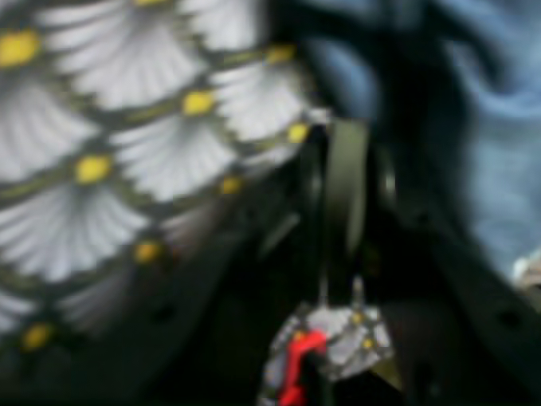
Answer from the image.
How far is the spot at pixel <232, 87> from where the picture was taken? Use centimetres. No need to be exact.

11

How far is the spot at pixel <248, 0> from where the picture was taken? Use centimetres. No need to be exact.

11

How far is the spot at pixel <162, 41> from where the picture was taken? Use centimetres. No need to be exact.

10

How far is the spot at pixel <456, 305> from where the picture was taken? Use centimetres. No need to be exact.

6

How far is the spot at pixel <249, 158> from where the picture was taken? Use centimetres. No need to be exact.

13

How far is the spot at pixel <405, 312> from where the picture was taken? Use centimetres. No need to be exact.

9

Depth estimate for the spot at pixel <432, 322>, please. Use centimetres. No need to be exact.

7

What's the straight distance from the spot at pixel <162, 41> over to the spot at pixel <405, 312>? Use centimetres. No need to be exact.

8

